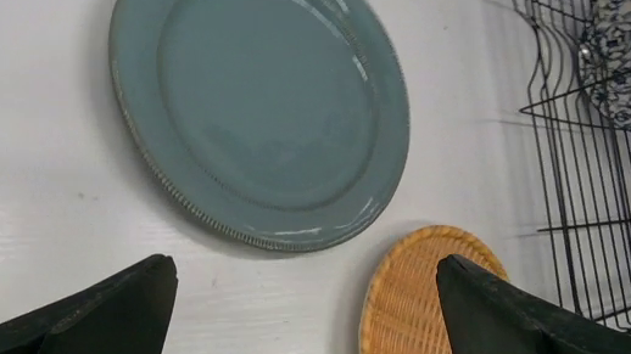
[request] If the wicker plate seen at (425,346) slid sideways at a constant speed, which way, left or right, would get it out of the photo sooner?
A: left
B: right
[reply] B
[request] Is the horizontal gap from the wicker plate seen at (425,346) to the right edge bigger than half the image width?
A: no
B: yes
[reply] A
